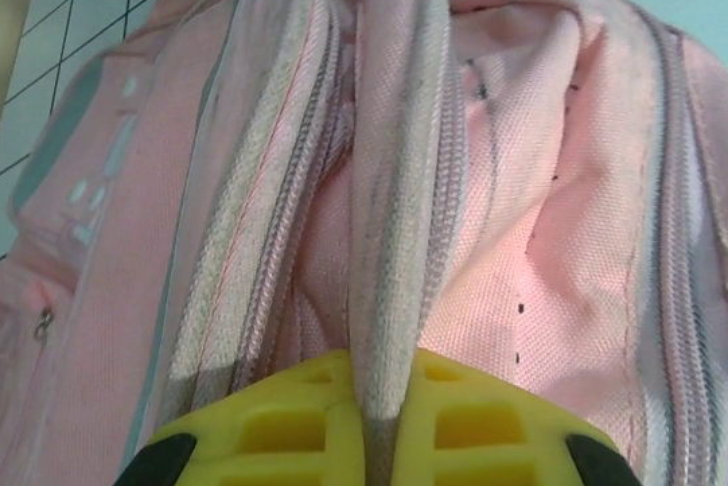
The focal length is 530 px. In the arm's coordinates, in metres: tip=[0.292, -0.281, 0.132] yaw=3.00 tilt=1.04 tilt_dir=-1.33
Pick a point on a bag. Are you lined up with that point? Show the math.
Bag: at (378, 152)
Going straight down, the gripper lands at: (551, 419)
Gap right in the image ≈ 0.015 m, after correcting for the viewing angle (in raw pixels, the point is left of the landing spot)
Gap up in the image ≈ 0.032 m
Image right, in the arm's axes = (cos(yaw), sin(yaw)) = (cos(3.00), sin(3.00)) = (-0.990, 0.141)
Image up, in the arm's axes = (-sin(yaw), cos(yaw)) = (-0.141, -0.990)
Move = gap right × image right + gap up × image up = 0.015 × (-0.990, 0.141) + 0.032 × (-0.141, -0.990) = (-0.019, -0.030) m
New position = tip + move = (0.292, -0.281) + (-0.019, -0.030) = (0.273, -0.311) m
Length of the move = √((-0.019)² + (-0.030)²) = 0.036 m
Lined up (within 0.02 m)? 0.036 ≥ 0.02, so no
